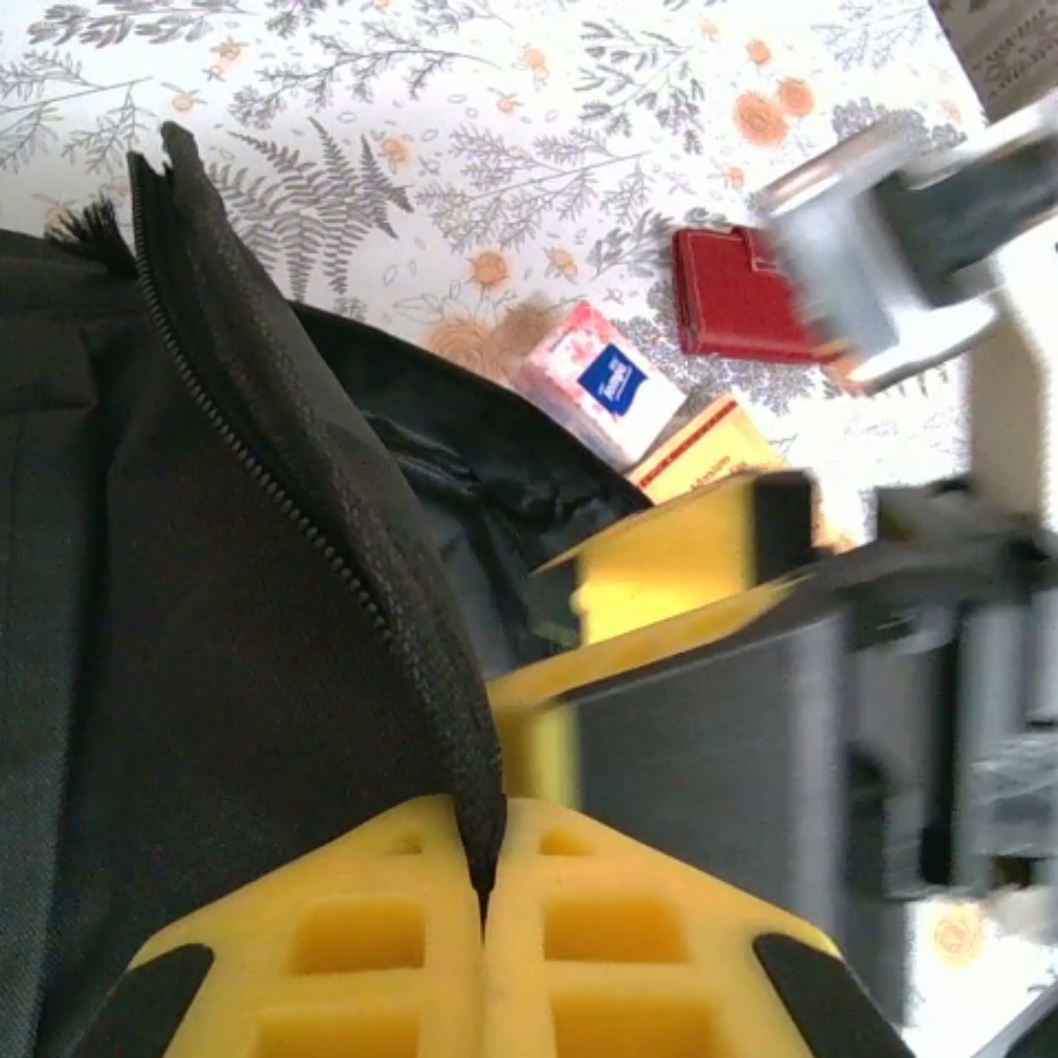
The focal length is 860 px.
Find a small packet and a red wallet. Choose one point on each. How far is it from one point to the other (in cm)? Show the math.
Small packet: pixel (587, 375), depth ≈ 42.7 cm
Red wallet: pixel (735, 298), depth ≈ 48.4 cm
Difference in the image plane ≈ 10.7 cm
Depth difference = 48.4 - 42.7 = 5.7 cm
Straight-line distance = √(difference in the image plane² + depth difference²) = √(10.7² + 5.7²) = 12.1 cm
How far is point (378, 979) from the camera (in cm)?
6.1
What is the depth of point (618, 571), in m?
0.221
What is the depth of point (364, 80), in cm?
46.1
